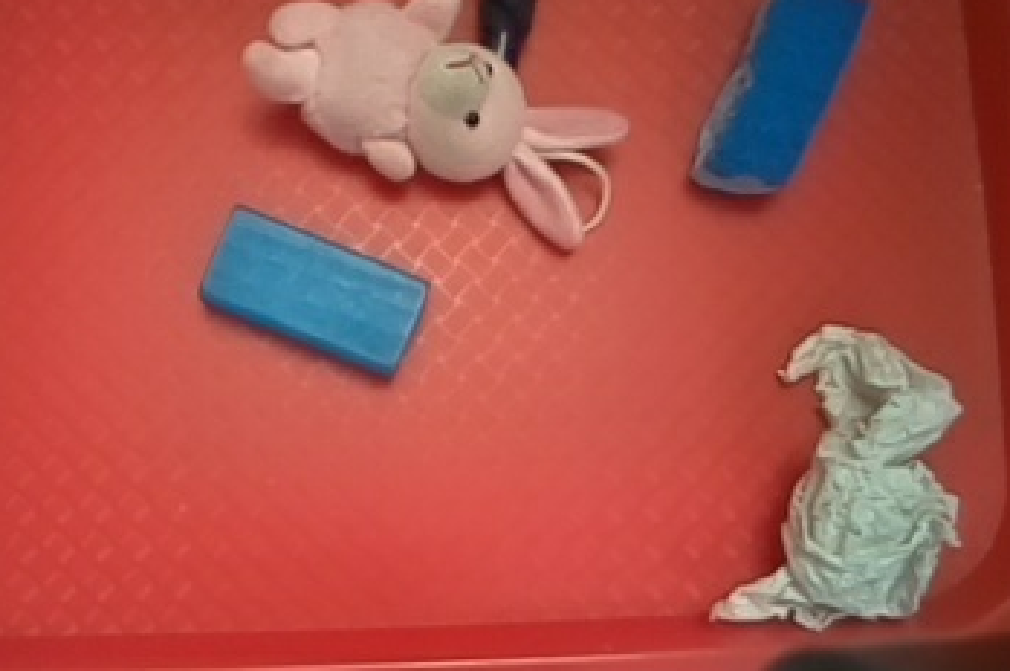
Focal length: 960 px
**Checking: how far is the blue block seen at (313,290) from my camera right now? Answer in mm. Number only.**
285

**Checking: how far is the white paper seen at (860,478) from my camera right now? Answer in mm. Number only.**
277

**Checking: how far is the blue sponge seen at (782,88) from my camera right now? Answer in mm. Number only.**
287

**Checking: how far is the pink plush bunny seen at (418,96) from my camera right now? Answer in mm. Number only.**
272

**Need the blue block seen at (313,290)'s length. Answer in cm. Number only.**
6.5

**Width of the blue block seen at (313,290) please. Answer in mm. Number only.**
31

